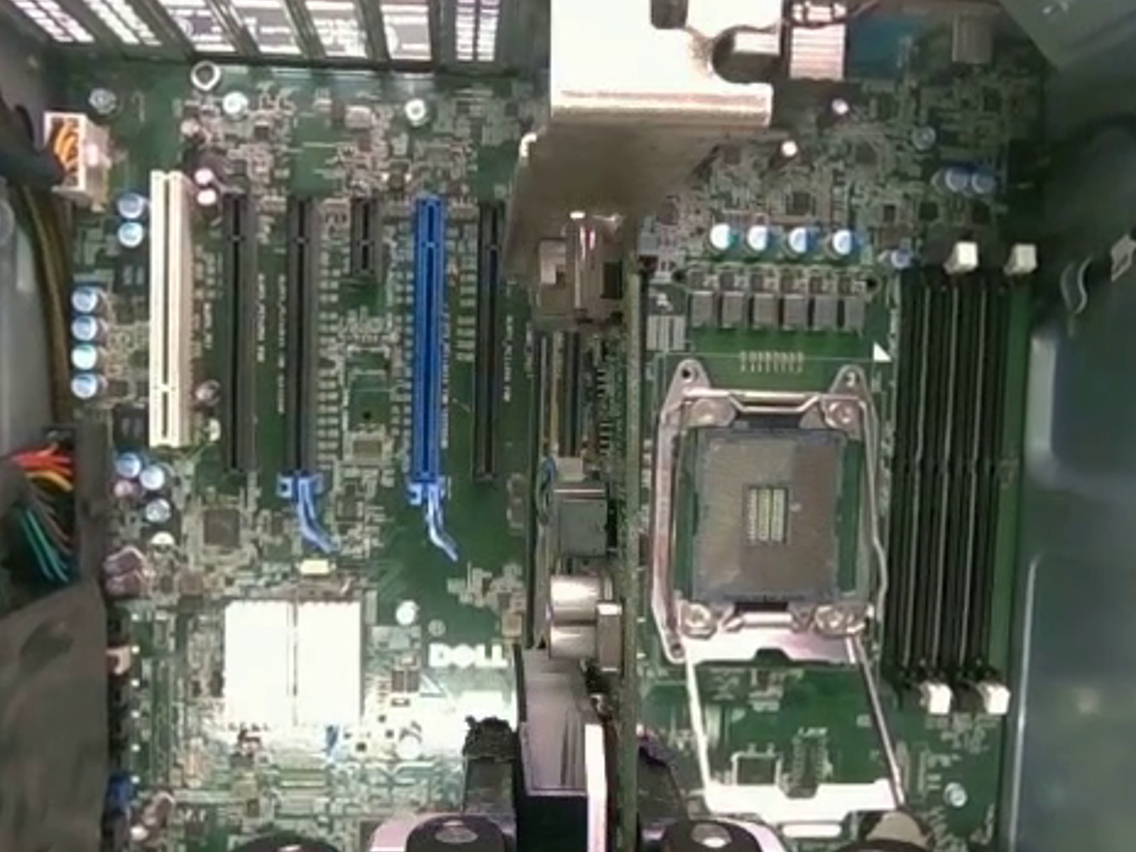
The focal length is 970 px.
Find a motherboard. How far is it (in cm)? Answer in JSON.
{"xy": [351, 672], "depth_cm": 32.0}
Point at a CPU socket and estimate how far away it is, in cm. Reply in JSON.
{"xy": [767, 508], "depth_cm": 32.8}
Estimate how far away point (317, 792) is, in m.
0.326
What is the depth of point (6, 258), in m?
0.282
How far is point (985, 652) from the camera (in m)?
0.333
